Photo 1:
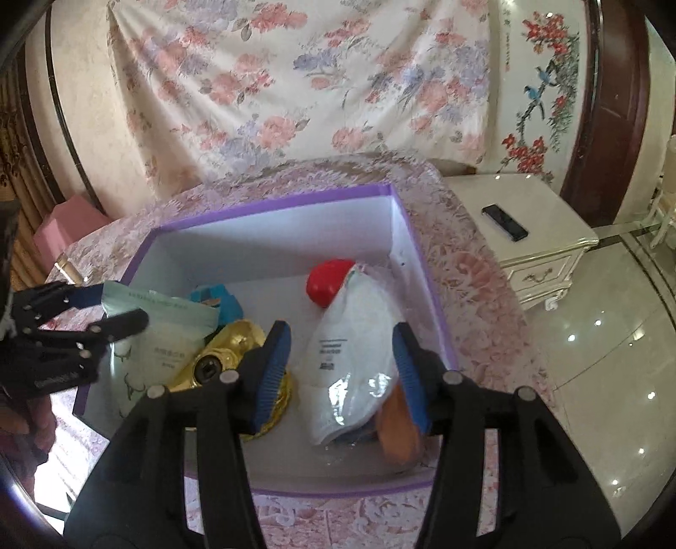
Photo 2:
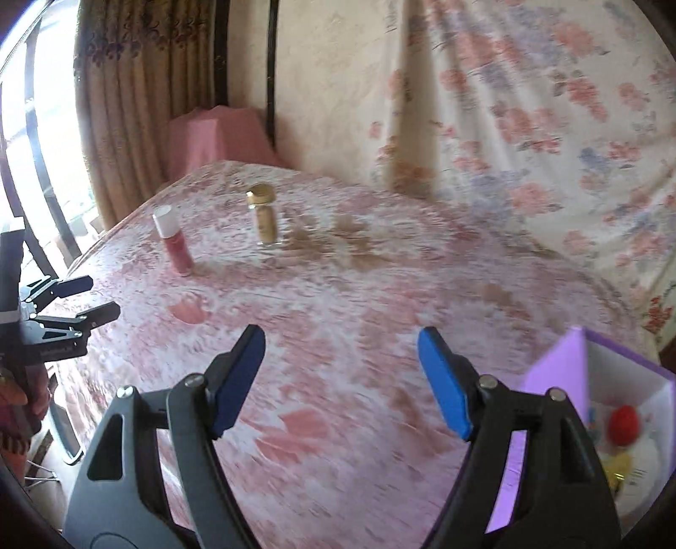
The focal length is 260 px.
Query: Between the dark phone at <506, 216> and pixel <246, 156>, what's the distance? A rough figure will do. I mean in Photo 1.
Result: Around 87 centimeters.
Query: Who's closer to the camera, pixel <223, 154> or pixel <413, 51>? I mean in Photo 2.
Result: Pixel <413, 51>.
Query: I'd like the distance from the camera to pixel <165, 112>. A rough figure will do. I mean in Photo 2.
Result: Around 81 centimeters.
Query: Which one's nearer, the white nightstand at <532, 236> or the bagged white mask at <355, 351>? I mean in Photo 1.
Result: The bagged white mask.
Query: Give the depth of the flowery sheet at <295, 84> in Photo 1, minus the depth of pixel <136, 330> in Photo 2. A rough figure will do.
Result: 34 centimeters.
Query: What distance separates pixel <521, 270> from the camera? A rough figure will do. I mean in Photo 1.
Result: Around 66 centimeters.
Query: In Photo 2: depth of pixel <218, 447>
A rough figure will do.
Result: Around 19 centimeters.
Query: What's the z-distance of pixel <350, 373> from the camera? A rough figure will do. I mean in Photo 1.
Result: Around 17 centimeters.
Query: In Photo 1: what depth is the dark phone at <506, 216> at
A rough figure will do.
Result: Around 72 centimeters.
